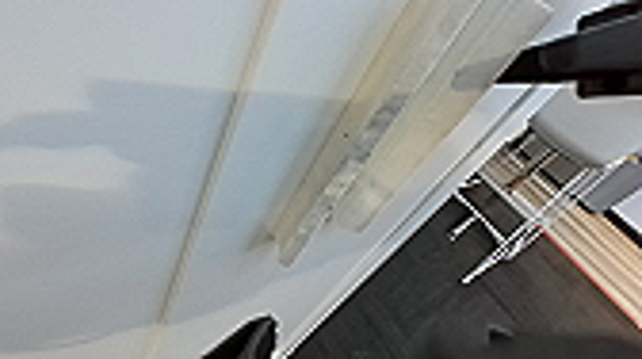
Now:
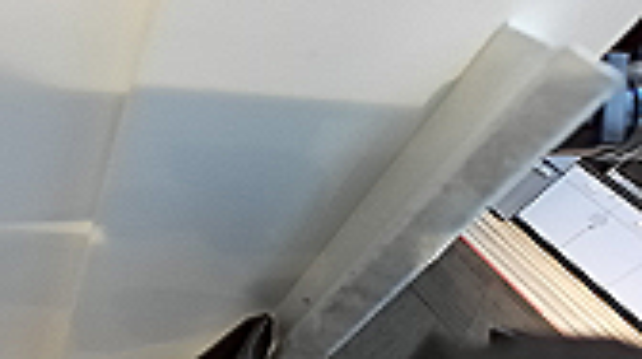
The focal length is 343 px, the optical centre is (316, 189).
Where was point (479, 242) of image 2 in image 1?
[564, 239]
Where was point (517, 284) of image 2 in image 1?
[609, 289]
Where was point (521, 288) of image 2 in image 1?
[613, 293]
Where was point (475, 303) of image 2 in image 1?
[558, 307]
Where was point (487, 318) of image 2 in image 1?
[571, 325]
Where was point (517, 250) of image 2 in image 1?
[611, 248]
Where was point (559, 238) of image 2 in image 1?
out of view
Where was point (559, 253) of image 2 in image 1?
out of view
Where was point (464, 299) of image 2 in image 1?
[545, 302]
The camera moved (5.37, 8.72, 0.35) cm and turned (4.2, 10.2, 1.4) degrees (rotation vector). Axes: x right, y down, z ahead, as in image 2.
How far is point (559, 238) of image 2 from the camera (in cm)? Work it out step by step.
In image 1: out of view, so can't triangulate
Estimated depth ~ 310.8 cm
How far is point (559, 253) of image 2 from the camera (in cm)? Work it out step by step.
In image 1: out of view, so can't triangulate
Estimated depth ~ 311.0 cm
